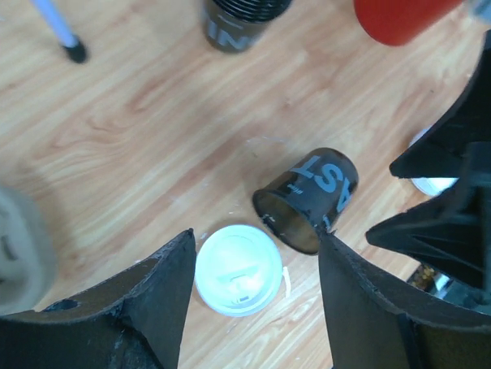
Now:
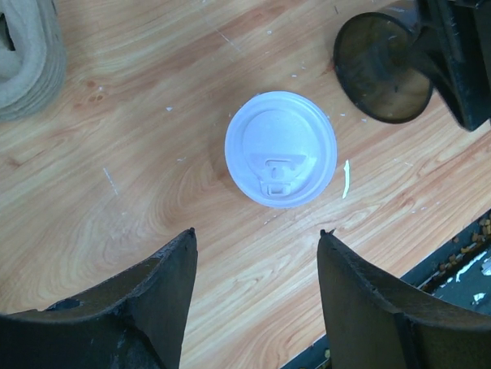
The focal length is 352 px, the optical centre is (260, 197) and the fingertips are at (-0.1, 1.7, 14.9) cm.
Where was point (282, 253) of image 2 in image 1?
[245, 352]
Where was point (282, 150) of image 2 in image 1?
[242, 265]
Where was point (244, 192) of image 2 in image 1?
[212, 308]
